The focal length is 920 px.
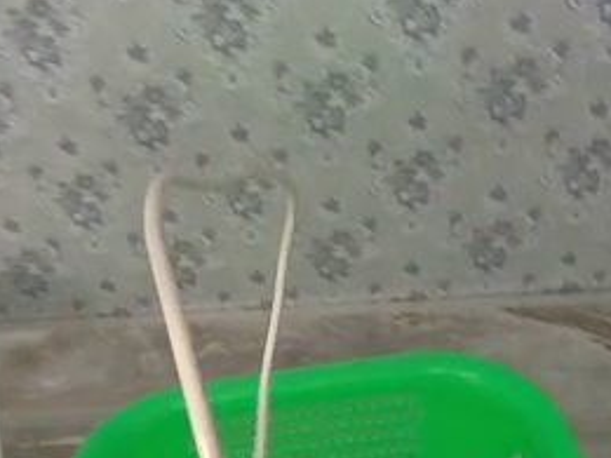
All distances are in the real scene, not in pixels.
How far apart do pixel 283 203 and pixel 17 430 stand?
0.24 m

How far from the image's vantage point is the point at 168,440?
50.5cm

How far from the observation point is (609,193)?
65.7 centimetres

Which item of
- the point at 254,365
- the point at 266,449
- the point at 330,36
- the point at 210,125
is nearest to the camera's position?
the point at 266,449

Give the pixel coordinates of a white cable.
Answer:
(191, 367)

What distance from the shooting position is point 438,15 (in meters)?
0.57

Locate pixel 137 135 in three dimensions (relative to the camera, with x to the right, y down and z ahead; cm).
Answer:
(-11.2, -6.1, 61.3)

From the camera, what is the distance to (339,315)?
692 mm

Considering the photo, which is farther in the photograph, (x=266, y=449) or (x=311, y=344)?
(x=311, y=344)

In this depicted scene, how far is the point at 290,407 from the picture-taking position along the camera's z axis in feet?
1.68

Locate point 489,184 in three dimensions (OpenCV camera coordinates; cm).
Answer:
(12.6, -2.9, 64.9)

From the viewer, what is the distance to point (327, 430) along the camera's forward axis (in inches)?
20.57

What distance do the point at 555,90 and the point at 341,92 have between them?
135 millimetres

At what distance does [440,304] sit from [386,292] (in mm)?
42

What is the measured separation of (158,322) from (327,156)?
0.18m

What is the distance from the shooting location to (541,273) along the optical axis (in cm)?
70.4

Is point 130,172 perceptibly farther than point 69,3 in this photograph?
Yes

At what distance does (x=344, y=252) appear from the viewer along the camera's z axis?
2.244ft
